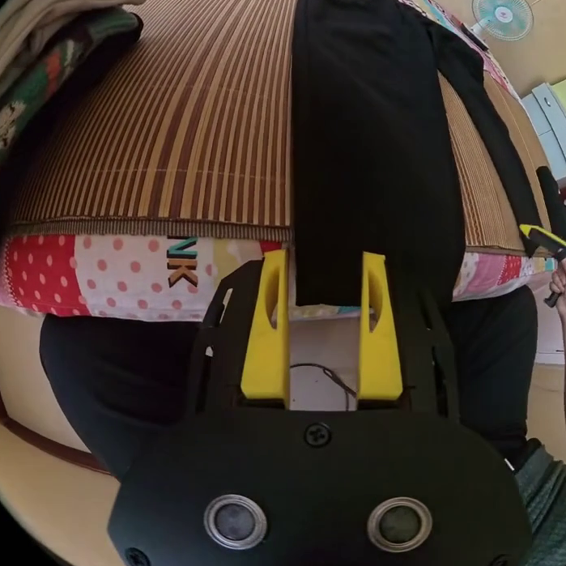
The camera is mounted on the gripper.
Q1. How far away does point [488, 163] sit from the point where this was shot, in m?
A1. 0.415 metres

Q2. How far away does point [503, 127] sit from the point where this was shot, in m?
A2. 0.421 metres

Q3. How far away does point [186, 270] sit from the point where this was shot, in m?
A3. 0.249 metres

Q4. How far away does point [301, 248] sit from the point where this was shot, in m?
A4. 0.270 metres

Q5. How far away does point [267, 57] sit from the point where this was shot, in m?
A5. 0.270 metres

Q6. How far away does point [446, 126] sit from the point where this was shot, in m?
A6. 0.364 metres

